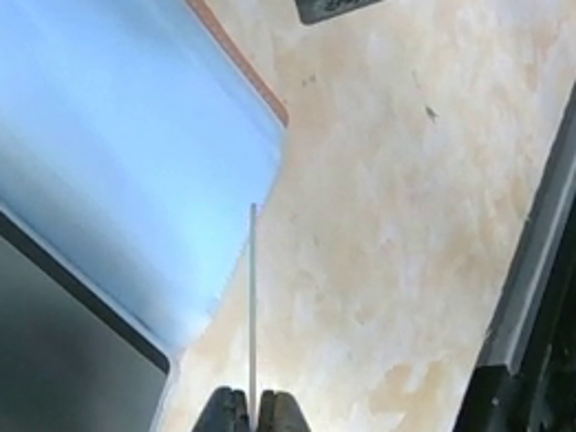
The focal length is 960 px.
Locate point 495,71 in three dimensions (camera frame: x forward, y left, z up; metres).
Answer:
(0.414, -0.087, 0.060)

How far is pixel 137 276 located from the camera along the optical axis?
0.215 m

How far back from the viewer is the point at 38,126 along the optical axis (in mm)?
197

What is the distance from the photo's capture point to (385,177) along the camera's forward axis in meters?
0.332

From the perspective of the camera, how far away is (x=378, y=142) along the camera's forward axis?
33.0 cm

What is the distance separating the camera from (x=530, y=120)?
0.439 meters

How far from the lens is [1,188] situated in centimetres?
18.9

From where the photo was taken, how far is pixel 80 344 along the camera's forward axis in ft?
0.654

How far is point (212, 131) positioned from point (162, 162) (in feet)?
0.067

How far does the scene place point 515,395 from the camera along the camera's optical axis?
0.389 meters

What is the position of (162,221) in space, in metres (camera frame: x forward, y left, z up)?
(0.223, 0.030, -0.002)

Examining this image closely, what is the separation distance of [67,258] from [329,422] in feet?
0.396

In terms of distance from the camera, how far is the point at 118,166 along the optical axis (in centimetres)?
21.3

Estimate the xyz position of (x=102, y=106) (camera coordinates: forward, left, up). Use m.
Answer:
(0.211, 0.041, 0.024)
